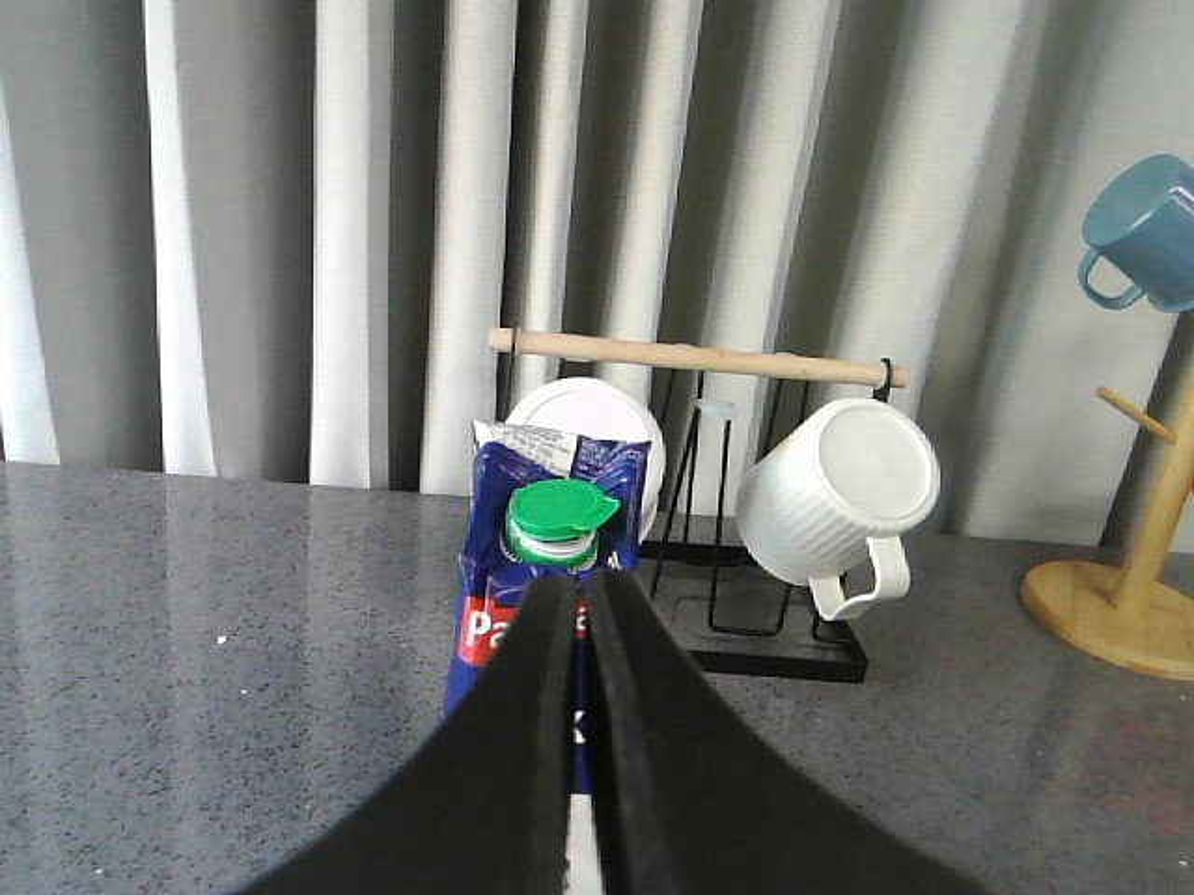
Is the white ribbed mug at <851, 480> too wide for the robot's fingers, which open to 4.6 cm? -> Yes
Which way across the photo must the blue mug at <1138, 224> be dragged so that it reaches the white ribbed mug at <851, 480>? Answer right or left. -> Left
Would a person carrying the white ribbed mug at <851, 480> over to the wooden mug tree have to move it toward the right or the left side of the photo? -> Right
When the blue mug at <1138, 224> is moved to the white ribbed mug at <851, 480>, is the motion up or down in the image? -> Down
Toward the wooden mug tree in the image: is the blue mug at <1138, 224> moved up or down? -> Down
